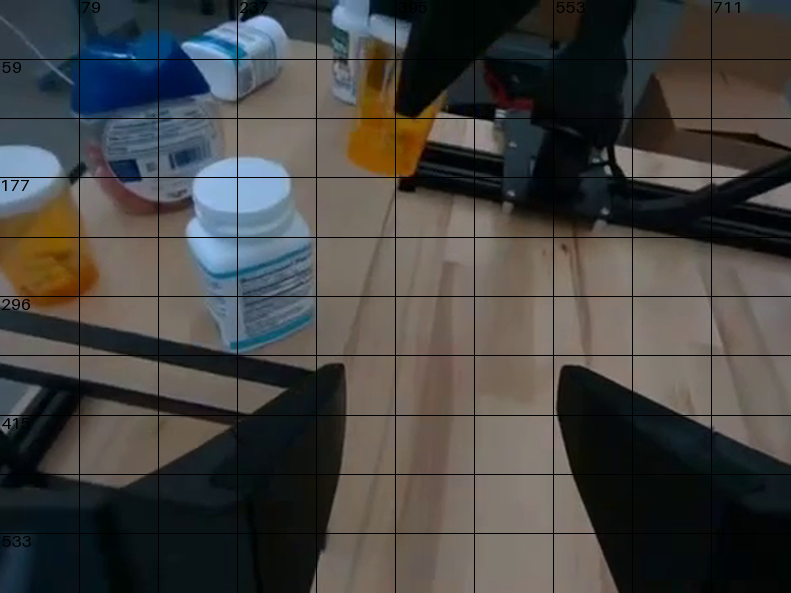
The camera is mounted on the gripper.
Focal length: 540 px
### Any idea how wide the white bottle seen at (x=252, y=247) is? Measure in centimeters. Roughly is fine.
5 cm or so.

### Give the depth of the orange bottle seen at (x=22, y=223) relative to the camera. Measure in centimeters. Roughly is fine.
I'd say 23 cm.

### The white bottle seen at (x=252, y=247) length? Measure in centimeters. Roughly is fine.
That's around 9 cm.

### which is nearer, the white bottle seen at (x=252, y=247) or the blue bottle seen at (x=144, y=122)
The nearer one is the white bottle.

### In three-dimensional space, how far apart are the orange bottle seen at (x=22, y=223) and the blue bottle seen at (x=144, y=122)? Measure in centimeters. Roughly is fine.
9 cm or so.

